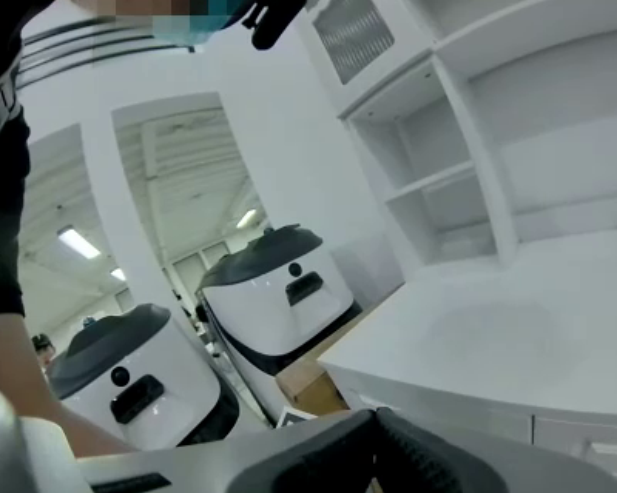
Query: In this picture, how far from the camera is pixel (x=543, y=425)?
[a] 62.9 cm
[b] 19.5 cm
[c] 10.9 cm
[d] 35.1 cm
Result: [c] 10.9 cm
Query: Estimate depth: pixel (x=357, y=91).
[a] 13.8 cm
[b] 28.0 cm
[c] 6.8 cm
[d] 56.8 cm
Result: [d] 56.8 cm
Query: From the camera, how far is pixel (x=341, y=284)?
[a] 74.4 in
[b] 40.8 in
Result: [b] 40.8 in
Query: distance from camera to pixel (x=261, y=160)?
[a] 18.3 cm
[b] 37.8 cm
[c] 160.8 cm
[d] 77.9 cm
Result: [c] 160.8 cm
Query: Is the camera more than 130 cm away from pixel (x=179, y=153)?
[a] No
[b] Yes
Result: [b] Yes
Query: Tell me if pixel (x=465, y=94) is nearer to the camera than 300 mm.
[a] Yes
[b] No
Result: [b] No
